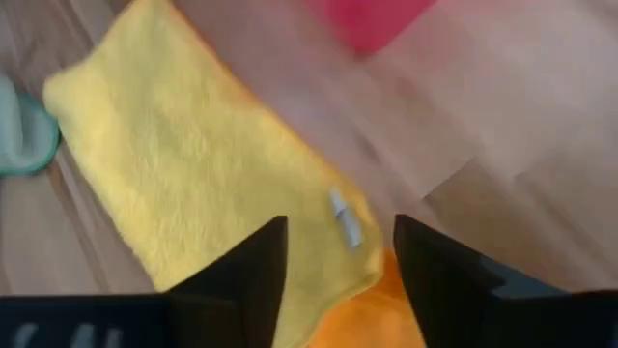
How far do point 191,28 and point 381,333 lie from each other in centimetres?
25.9

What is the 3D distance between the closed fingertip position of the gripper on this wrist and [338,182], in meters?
0.084

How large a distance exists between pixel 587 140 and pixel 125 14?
1.176 ft

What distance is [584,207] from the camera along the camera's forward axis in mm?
157

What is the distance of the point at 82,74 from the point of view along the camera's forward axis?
0.274 metres

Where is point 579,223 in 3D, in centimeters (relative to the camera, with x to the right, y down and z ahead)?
(13.2, 2.4, 15.6)

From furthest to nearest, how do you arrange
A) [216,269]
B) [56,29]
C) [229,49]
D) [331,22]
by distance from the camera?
[56,29]
[229,49]
[331,22]
[216,269]

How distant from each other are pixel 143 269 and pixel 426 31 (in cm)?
25.7

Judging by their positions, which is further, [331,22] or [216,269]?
[331,22]

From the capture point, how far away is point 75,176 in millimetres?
267

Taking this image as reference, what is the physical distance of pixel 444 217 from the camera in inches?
6.88

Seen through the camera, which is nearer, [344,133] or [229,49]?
[344,133]

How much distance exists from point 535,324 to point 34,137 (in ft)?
1.234

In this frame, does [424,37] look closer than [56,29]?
Yes

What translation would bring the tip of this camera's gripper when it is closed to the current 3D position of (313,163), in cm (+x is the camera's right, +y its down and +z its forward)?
(-1.3, -2.6, 8.7)

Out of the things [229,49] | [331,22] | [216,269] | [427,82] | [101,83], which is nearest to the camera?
[216,269]

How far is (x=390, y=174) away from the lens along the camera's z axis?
0.188 meters

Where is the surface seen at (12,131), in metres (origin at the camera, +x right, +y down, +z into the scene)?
(-0.269, -0.038, 0.274)

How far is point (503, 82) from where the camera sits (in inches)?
6.96

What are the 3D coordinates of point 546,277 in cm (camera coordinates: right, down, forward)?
(11.6, 5.2, 15.7)

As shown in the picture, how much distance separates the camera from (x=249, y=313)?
64 millimetres

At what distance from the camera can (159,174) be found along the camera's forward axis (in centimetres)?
23.9

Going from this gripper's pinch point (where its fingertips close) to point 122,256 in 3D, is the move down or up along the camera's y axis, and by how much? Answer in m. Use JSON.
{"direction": "down", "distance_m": 0.044}

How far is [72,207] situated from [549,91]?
1.161ft

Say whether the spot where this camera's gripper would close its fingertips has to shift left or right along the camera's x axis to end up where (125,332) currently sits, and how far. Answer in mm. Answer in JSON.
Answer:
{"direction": "left", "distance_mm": 33}

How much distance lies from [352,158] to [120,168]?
19.1 centimetres

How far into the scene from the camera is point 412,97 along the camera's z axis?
0.627ft
